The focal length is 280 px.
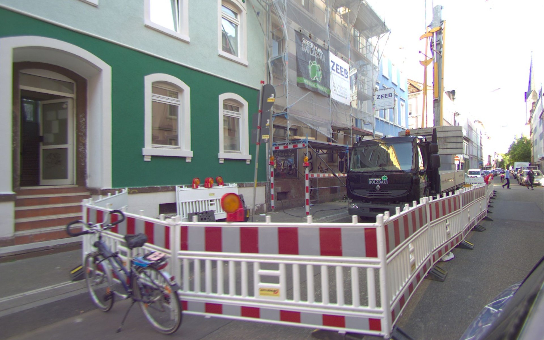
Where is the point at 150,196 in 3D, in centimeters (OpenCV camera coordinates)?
(-295, 70, 702)

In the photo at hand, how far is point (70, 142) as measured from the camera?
6834 mm

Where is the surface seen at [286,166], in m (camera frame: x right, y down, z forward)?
(0.74, -0.02, 11.67)

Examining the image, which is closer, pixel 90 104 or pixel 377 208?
pixel 90 104

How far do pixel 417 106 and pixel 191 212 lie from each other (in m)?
37.8

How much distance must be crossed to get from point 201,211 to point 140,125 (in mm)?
2651

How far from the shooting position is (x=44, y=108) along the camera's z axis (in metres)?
7.23

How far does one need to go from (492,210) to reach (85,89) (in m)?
13.5

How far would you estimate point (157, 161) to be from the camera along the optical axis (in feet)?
23.7

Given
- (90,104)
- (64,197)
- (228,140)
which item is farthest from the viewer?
(228,140)

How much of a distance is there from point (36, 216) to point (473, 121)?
81.1 metres

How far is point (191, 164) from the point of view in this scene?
796cm

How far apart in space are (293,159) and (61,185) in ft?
26.8

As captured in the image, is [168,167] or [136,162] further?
[168,167]

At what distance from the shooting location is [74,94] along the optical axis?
269 inches

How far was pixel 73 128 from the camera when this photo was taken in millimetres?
6824

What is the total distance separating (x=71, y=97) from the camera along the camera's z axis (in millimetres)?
6837

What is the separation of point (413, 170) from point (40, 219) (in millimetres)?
8663

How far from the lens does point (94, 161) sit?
21.8 ft

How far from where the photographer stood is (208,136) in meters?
8.42

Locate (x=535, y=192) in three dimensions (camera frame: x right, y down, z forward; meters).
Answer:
(17.65, 1.62, 18.56)

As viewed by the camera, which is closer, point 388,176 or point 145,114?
point 145,114

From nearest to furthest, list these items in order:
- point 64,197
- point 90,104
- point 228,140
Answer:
1. point 64,197
2. point 90,104
3. point 228,140
